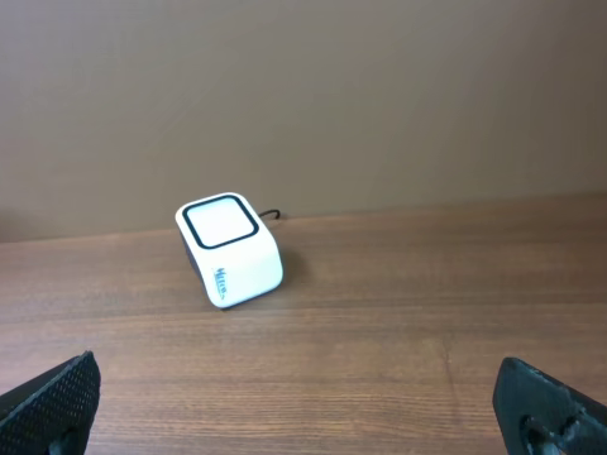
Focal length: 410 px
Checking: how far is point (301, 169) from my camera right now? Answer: 61.1 cm
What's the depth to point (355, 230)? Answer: 58.1 cm
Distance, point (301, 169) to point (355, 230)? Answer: 12.2 cm
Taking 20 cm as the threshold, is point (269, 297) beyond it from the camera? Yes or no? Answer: yes
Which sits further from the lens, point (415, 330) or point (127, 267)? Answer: point (127, 267)
